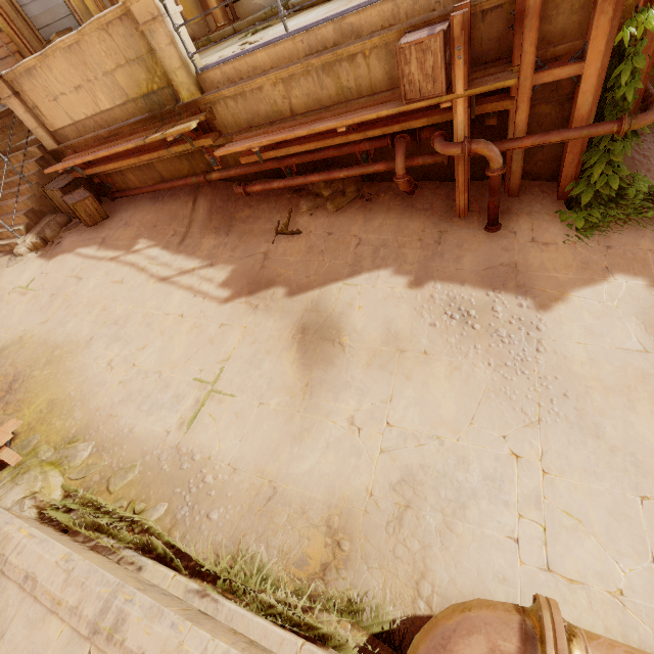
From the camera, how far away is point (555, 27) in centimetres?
394

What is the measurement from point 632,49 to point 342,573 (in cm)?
650

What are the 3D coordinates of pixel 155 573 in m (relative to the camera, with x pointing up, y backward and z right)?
(-2.35, -3.11, -1.63)

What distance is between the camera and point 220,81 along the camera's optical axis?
225 inches

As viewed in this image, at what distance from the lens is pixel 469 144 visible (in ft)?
14.4

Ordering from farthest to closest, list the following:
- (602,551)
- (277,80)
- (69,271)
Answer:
(69,271) > (277,80) > (602,551)

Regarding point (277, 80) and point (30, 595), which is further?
point (277, 80)

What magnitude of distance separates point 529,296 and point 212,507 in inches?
191

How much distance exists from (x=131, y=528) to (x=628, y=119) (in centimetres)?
772

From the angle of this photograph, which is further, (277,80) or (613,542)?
(277,80)

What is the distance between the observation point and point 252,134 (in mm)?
5895

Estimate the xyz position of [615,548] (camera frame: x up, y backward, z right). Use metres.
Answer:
(-2.00, -2.96, 2.61)

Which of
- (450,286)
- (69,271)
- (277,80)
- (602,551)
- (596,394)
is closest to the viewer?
(602,551)

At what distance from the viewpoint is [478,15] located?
4.07 meters

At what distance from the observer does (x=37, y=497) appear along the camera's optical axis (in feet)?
12.6

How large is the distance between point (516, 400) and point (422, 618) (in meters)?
2.42

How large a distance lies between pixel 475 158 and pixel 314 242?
9.83 ft

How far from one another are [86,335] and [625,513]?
7922 millimetres

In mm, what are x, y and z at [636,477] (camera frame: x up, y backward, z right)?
(-1495, -3244, 3067)

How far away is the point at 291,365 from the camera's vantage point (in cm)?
478

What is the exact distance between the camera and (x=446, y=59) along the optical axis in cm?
406

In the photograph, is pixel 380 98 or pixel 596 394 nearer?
pixel 596 394

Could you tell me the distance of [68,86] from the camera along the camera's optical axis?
22.0 ft
